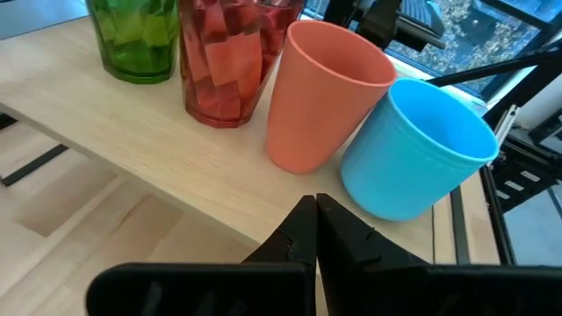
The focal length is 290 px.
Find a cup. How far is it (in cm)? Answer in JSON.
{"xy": [336, 75], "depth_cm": 16.6}
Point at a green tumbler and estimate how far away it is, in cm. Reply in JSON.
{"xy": [135, 23], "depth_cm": 21.6}
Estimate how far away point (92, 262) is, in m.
0.278
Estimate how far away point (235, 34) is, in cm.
18.2
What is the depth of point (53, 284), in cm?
25.7
